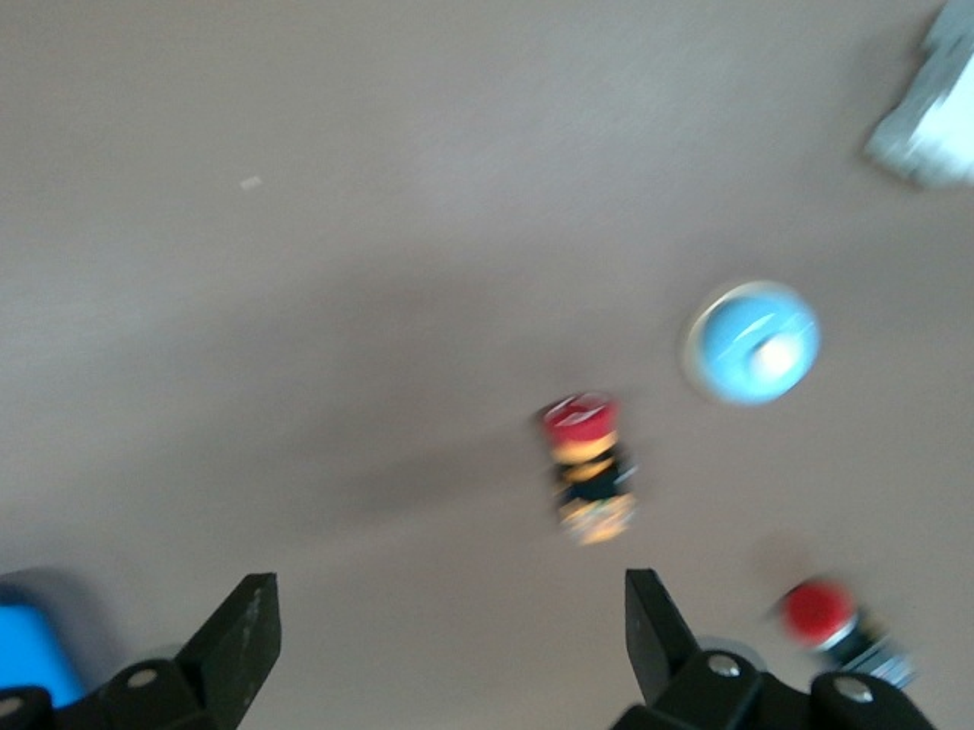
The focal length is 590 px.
1. Gripper's leading side when heading for the blue bell, camera view: right or left?
right
2. If the white block near (x=924, y=128) slid into the blue bell, which way would the blue bell get knocked from the camera's view, left or right?
left
3. As the wrist camera sees it, which direction, left or right, brings the gripper toward contact with the red push button near (x=830, y=616)?
right
